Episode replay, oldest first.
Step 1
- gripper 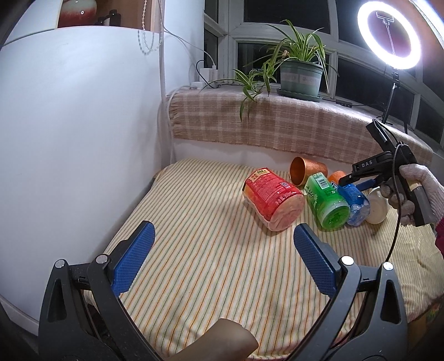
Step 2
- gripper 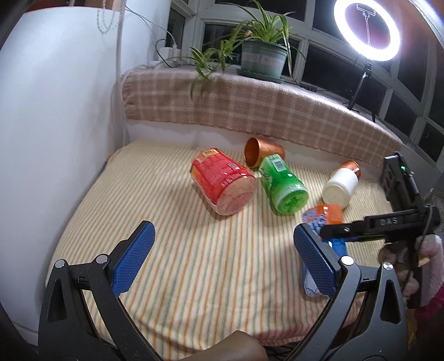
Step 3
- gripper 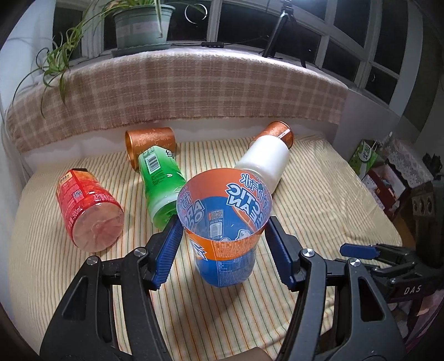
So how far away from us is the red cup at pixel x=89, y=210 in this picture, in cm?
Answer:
14.2
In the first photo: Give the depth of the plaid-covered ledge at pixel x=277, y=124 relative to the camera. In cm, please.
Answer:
40.2
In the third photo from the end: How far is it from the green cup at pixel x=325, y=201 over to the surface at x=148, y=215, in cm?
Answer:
34.9
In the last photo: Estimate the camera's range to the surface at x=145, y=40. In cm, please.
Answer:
25.7
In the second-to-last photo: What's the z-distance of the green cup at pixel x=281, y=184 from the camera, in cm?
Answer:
29.2
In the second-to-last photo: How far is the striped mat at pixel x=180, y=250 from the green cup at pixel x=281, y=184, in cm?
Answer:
20.1
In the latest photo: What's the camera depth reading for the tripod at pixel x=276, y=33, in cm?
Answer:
29.4
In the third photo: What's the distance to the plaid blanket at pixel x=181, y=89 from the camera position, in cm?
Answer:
27.9
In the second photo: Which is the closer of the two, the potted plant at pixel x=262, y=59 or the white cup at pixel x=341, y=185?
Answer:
white cup
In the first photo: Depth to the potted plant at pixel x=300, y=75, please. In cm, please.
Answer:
39.5
